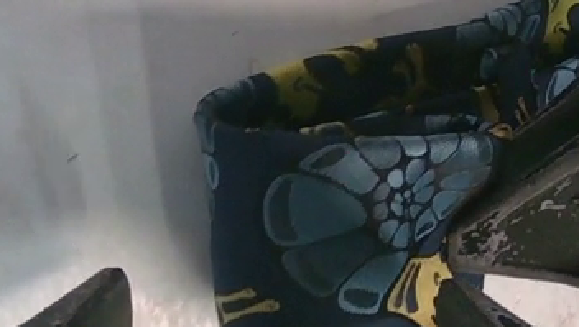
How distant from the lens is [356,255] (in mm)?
144

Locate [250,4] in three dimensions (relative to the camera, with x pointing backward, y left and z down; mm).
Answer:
(-175, 9, -39)

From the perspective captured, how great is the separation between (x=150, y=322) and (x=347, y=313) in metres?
0.054

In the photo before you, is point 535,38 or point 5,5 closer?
point 5,5

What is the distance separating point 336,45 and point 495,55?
48 millimetres

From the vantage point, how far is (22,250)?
0.153 m

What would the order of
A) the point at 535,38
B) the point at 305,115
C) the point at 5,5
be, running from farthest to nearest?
1. the point at 535,38
2. the point at 305,115
3. the point at 5,5

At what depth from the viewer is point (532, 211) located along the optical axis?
0.165 metres

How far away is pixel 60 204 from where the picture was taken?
156mm

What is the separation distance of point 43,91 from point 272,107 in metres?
0.054

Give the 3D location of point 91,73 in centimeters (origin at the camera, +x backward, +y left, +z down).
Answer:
(-15.6, 4.3, -2.0)

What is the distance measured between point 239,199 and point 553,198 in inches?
2.89

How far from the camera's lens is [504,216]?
16.7cm

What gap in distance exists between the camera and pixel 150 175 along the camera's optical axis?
167 mm

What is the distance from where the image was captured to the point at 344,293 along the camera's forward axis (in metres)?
0.145

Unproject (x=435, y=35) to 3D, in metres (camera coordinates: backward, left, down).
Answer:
(-0.195, -0.040, -0.035)

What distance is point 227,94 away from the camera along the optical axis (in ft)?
0.539

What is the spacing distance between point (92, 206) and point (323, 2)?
7.9 cm

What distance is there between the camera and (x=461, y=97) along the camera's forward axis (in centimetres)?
20.7

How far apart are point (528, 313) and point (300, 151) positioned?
164mm

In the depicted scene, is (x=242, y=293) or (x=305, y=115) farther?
(x=305, y=115)

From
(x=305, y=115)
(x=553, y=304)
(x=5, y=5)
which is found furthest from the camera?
(x=553, y=304)
